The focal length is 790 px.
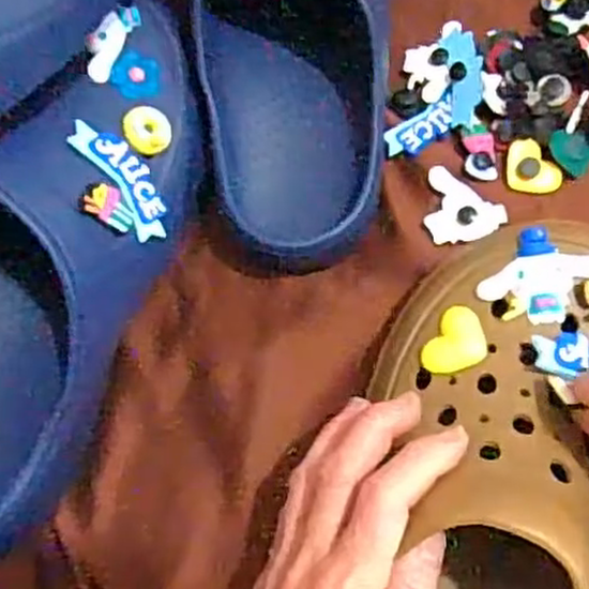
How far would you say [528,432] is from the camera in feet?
1.036

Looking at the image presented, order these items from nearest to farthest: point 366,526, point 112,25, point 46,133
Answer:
point 366,526 → point 46,133 → point 112,25

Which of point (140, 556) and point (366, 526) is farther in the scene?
point (140, 556)

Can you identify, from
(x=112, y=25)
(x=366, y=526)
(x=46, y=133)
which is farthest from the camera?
(x=112, y=25)

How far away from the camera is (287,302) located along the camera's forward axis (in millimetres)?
420

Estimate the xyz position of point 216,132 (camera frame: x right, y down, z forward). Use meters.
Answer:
(-0.039, -0.083, 0.408)

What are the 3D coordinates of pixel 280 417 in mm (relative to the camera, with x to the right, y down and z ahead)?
(-7, 62, 406)

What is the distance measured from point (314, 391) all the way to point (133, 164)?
5.67 inches

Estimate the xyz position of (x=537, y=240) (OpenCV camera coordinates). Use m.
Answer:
(0.110, -0.025, 0.352)

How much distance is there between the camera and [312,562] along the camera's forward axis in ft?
0.993

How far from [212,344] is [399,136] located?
15.3 cm

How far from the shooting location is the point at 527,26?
45.0 cm

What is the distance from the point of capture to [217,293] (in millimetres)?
421

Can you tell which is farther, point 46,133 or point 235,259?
point 235,259

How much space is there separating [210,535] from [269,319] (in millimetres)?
111

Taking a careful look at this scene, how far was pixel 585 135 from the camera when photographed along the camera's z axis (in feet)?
1.384

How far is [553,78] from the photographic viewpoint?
431mm

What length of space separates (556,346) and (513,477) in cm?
6.6

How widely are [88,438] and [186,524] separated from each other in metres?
0.067

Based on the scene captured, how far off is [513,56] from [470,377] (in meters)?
0.202

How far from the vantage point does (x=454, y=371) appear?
1.119 feet

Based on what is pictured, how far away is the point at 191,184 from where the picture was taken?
417 millimetres
